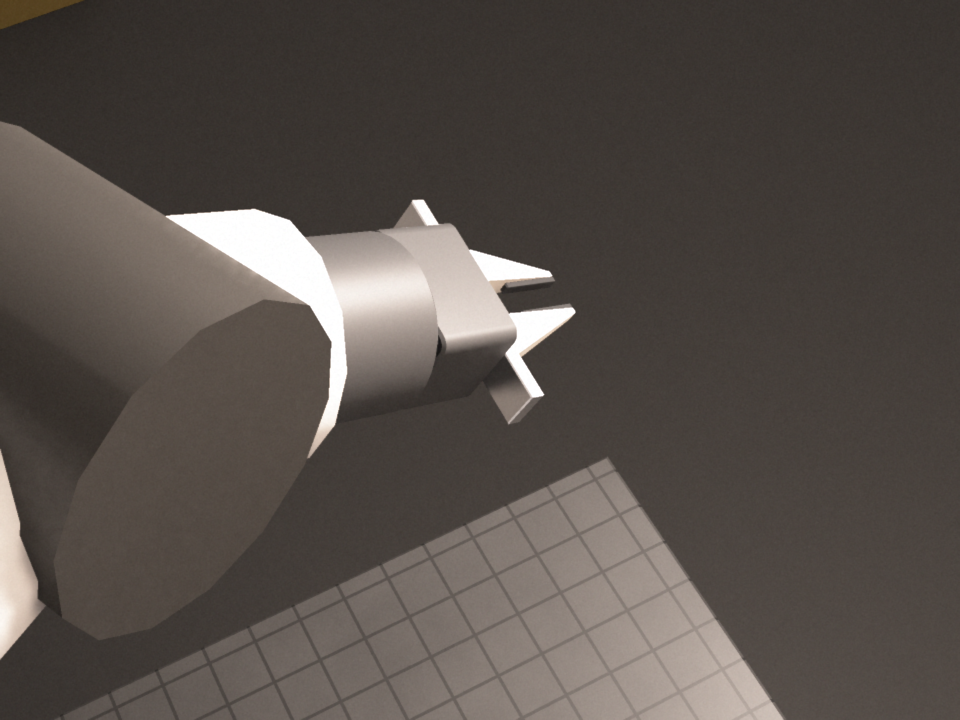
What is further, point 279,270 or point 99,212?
point 279,270

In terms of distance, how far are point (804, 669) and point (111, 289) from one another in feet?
4.18

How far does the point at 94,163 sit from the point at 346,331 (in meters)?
1.59

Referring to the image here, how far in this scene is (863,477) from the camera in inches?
64.73

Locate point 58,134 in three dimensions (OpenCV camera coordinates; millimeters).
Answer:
(-562, -300, 1976)

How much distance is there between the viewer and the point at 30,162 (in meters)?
0.40

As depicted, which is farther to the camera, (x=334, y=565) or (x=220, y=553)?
(x=334, y=565)

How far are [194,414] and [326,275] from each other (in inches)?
2.98

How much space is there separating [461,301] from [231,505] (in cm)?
11.3

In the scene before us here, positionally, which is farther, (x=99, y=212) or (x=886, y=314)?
(x=886, y=314)

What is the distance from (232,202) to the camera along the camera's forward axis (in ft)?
6.23

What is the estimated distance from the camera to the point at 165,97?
2011mm

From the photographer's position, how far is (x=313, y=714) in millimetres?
755

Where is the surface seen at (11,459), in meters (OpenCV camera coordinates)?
(-0.111, 0.024, 0.350)

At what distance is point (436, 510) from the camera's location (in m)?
1.63

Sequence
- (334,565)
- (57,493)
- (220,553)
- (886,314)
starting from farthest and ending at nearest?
(886,314)
(334,565)
(220,553)
(57,493)

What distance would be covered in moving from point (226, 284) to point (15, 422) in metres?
0.06

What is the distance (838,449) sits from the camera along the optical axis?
1.67m

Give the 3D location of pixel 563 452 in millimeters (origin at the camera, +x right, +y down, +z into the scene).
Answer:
(94, 104, 1672)

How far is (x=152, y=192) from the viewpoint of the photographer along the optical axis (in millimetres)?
1912

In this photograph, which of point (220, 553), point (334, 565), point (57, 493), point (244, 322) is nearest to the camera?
point (57, 493)

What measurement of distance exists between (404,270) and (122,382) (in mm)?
136

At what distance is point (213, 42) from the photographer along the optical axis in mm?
2072
